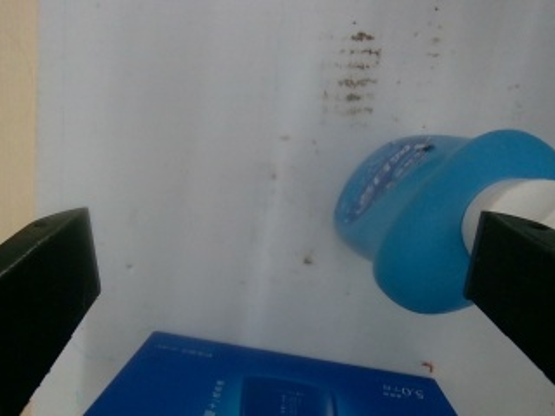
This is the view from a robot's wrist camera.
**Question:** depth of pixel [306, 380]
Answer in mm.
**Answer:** Depth: 293mm.

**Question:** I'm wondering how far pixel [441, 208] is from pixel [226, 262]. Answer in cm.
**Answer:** Just about 21.0cm.

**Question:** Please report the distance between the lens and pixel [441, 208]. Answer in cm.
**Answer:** Close to 14.4cm.

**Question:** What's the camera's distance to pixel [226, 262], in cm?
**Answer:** It's roughly 32.0cm from the lens.

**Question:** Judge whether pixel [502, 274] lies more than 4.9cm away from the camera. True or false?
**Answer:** true

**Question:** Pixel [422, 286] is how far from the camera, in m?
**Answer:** Its depth is about 0.157m.

